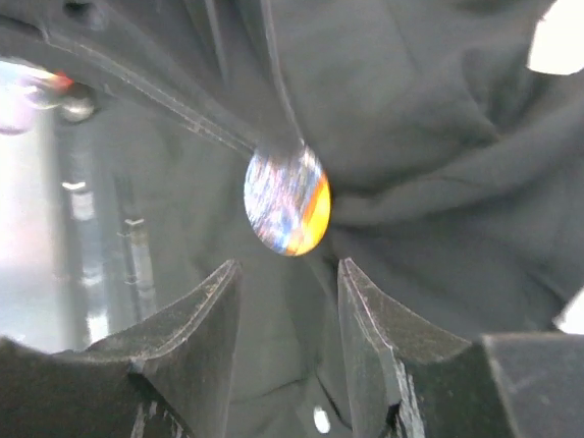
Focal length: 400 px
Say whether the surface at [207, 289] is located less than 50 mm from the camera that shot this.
no

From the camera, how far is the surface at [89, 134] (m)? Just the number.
0.512

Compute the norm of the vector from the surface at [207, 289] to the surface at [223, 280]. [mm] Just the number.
9

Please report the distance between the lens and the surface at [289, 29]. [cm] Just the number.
37.8

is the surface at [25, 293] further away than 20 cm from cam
yes

